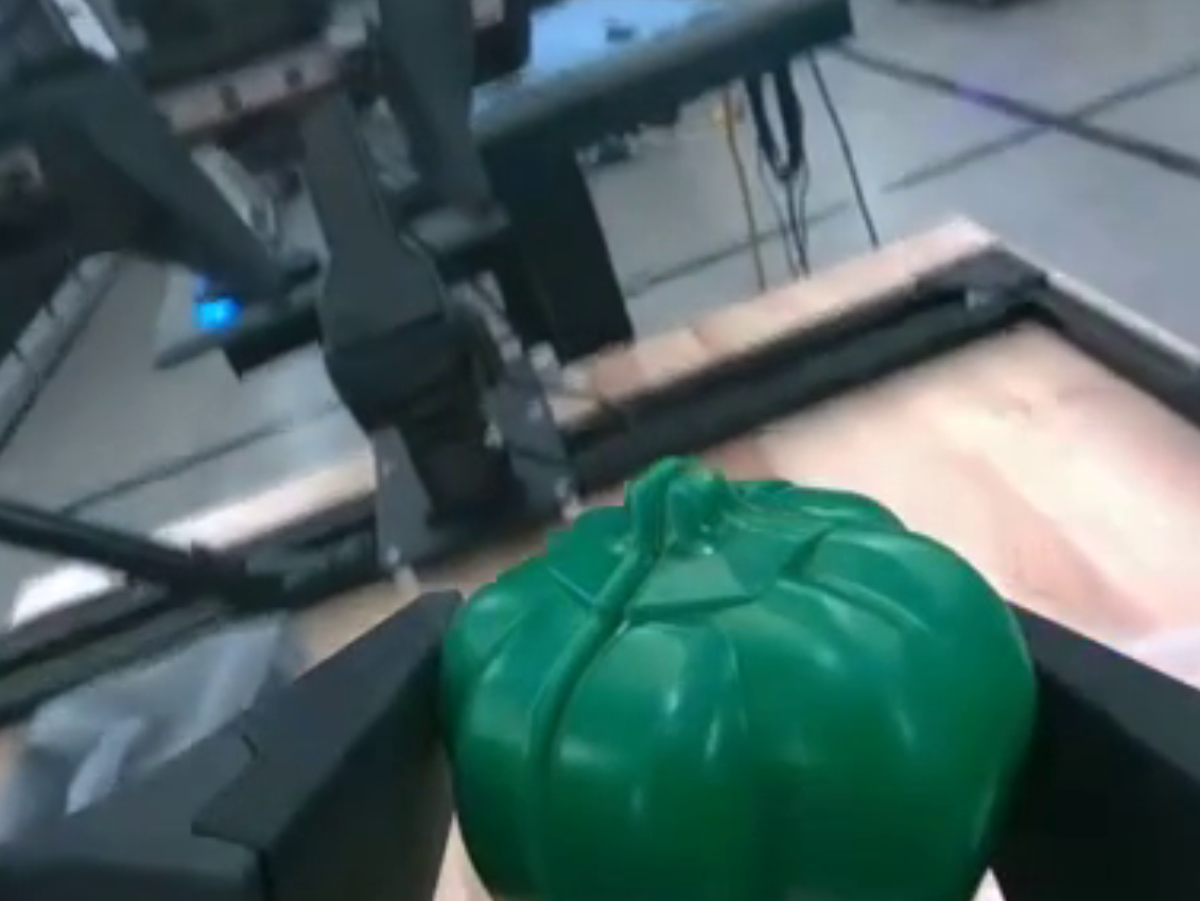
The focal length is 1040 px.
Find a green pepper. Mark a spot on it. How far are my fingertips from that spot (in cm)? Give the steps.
Where the fingertips would meet: pixel (700, 623), depth ≈ 10.9 cm
Green pepper: pixel (743, 682), depth ≈ 7.2 cm
Forward = object depth - fingertip depth = 7.2 - 10.9 = -3.7 cm
Right of the fingertips ≈ -0.1 cm
Down from the fingertips ≈ -0.2 cm
Distance = sqrt(forward^2 + right^2 + down^2) = sqrt((-3.7)^2 + (-0.1)^2 + (-0.2)^2) = 3.7 cm
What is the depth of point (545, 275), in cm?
99.9
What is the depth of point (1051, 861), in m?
0.084
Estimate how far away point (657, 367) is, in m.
0.746
